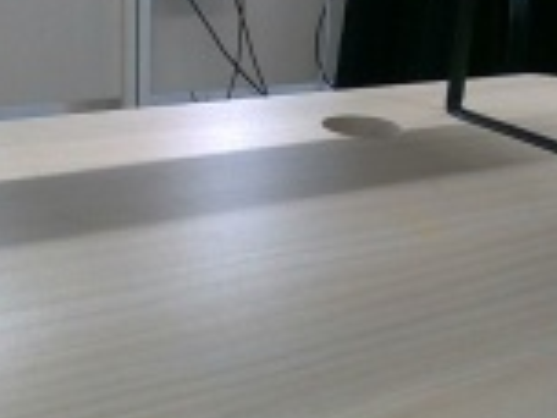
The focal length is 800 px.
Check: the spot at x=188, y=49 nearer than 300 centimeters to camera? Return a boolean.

True

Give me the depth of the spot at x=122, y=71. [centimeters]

154.3 centimeters

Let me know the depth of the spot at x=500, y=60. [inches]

50.9 inches

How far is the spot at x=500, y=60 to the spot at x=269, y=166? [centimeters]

87.9 centimeters

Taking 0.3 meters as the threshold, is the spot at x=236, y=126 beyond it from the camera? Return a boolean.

True

